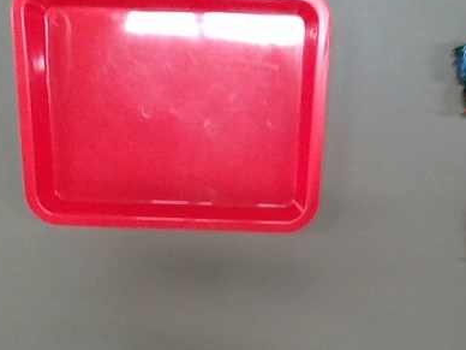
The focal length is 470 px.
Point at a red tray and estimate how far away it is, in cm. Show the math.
Location: (173, 104)
Endpoints: (18, 100), (325, 109)
Span in pixels = sqrt((325 - 18)^2 + (109 - 100)^2) = 307 px
True span ≈ 33.1 cm
Distance = focal length * true span / span in pixels = 470 * 33.1 / 307 = 50.7 cm
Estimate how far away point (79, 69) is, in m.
0.514
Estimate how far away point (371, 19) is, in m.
0.504
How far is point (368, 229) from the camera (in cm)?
56.0
